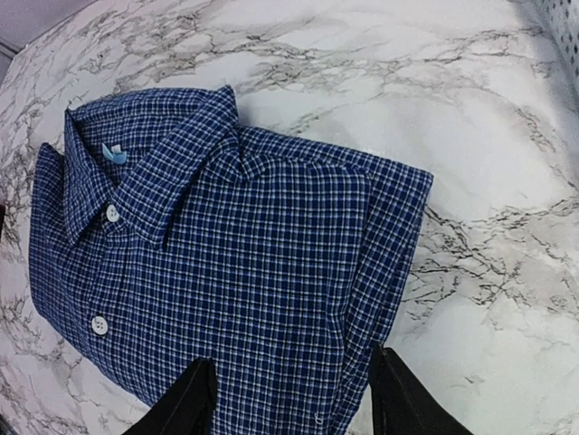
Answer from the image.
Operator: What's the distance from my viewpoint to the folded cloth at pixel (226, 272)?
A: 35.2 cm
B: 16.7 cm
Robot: B
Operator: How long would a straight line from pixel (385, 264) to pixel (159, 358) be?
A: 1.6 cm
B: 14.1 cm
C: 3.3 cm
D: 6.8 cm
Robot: B
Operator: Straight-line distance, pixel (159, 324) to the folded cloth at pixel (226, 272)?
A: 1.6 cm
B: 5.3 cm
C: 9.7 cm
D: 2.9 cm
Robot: B
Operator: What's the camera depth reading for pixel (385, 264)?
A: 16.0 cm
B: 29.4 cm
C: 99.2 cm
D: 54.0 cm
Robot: A
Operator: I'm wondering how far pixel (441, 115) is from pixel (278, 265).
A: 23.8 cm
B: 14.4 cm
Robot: B
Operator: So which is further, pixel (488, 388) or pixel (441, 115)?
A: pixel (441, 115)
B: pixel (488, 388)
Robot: A
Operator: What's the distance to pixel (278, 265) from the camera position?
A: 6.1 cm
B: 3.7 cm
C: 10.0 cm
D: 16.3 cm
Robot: D
